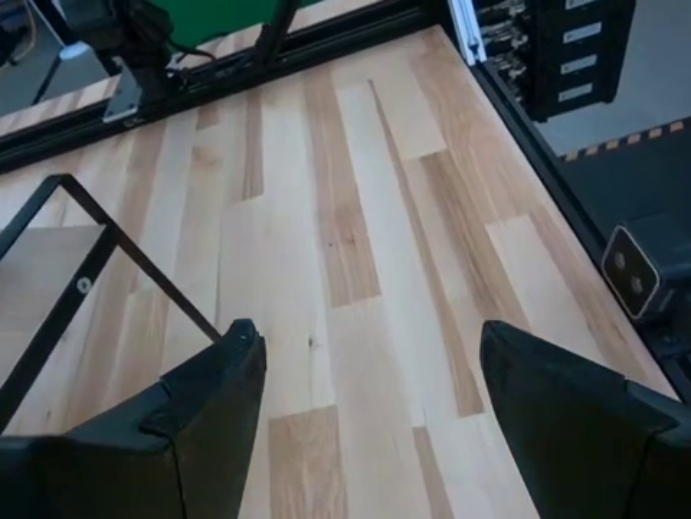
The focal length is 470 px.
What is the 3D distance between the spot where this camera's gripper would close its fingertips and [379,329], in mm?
217

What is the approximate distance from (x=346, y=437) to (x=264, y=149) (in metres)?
0.33

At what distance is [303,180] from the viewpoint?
44.8cm

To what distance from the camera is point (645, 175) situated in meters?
1.42

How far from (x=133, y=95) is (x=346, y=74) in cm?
29.2

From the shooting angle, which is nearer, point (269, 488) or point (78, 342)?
point (269, 488)

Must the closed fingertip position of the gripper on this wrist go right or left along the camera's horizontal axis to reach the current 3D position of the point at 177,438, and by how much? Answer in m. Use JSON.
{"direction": "left", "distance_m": 0.028}

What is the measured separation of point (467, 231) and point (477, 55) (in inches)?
9.51

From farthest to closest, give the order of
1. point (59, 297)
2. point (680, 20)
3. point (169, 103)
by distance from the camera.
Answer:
point (680, 20)
point (169, 103)
point (59, 297)

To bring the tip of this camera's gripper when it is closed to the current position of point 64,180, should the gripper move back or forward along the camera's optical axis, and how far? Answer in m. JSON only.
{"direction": "forward", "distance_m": 0.099}

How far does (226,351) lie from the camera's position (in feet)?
0.28

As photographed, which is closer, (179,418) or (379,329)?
(179,418)

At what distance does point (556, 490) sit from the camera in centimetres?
7.8

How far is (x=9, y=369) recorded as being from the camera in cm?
18.3

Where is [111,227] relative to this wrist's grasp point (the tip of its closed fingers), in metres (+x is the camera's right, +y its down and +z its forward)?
(-0.125, -0.036, 0.122)

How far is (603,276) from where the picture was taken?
1.005ft

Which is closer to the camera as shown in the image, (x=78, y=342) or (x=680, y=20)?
(x=78, y=342)

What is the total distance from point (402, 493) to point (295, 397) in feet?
0.30

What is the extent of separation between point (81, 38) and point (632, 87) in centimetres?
179.8

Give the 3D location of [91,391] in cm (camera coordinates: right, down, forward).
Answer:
(-19.8, 10.3, 35.3)

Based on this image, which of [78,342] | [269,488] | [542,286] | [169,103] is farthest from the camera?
[169,103]

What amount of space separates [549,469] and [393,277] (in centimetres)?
26.9

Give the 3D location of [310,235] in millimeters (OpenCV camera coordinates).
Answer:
(-31, -20, 399)

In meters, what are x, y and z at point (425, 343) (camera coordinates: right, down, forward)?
(0.052, 0.055, 0.309)

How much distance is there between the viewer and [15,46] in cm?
375.3

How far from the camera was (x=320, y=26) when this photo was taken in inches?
23.94

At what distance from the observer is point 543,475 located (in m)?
0.08
